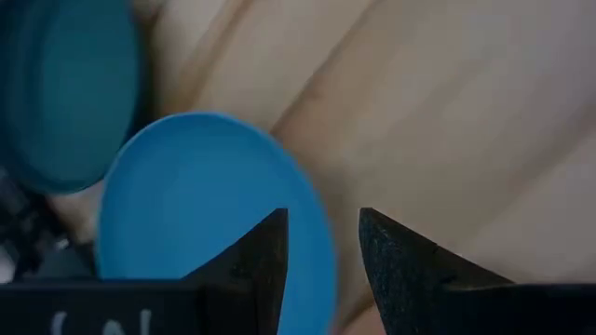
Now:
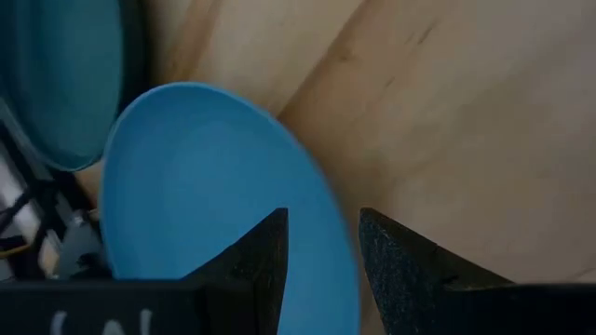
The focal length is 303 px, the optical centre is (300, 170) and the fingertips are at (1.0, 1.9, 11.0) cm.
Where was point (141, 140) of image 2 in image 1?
[145, 160]
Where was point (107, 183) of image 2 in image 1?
[106, 201]
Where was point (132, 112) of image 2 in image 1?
[141, 137]
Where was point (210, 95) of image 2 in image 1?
[215, 119]
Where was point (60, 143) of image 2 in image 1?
[51, 171]
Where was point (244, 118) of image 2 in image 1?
[241, 137]
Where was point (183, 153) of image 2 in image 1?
[184, 168]
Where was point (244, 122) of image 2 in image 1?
[241, 140]
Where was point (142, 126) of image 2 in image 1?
[150, 146]
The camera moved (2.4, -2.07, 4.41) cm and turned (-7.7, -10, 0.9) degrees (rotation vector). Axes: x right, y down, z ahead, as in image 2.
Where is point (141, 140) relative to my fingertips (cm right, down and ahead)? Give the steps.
Match in image 1: (145, 160)
Lens distortion: small
Corrected for the turn = (145, 160) rotated by (7.7, 10, -0.9) degrees = (205, 123)
Shift in x = 205 − 141 = 64 px
Pixels from centre = 205 − 300 = -95 px
Depth = (focal length × move right − pixels from centre × move ahead) / shift = (303 × 2.4 − (-95) × 4.41) / 64 = (727.2 − (-418.95)) / 64 = 1146.15 / 64 = 17.9 cm
Right of the camera = (x − centre x) × depth / focal length = (141 − 300) × 17.9 / 303 = -9.4 cm
Down from the camera = (y − centre y) × depth / focal length = (140 − 170) × 17.9 / 303 = -1.8 cm
From the fingertips = (right, down, depth) − fingertips = (-9.4, -1.8, 17.9) − (1.0, 1.9, 11.0) = (-10.4, -3.7, 6.9) cm
Between the fingers? no
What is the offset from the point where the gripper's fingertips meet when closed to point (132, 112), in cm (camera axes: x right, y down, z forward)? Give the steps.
Match in image 1: (141, 137)
Lens distortion: small
Corrected for the turn = (141, 137) rotated by (7.7, 10, -0.9) degrees = (200, 101)
Shift in x = 200 − 132 = 68 px
Pixels from centre = 200 − 300 = -100 px
Depth = (focal length × move right − pixels from centre × move ahead) / shift = (303 × 2.4 − (-100) × 4.41) / 68 = (727.2 − (-441)) / 68 = 1168.2 / 68 = 17.2 cm
Right of the camera = (x − centre x) × depth / focal length = (132 − 300) × 17.2 / 303 = -9.5 cm
Down from the camera = (y − centre y) × depth / focal length = (112 − 170) × 17.2 / 303 = -3.3 cm
From the fingertips = (right, down, depth) − fingertips = (-9.5, -3.3, 17.2) − (1.0, 1.9, 11.0) = (-10.5, -5.2, 6.2) cm
Between the fingers? no
